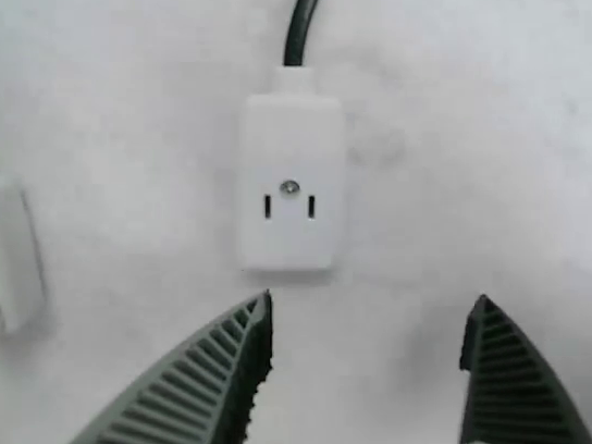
**How far is the spot at (423, 199) from me, looking through this camera?
Options: 0.15 m | 0.33 m | 0.72 m**
0.15 m

**Camera distance of the spot at (378, 328)?
Options: 0.12 m | 0.17 m**
0.17 m

**How far away from the viewer does the spot at (426, 100) sit?
Options: 0.03 m | 0.07 m | 0.31 m | 0.14 m**
0.14 m

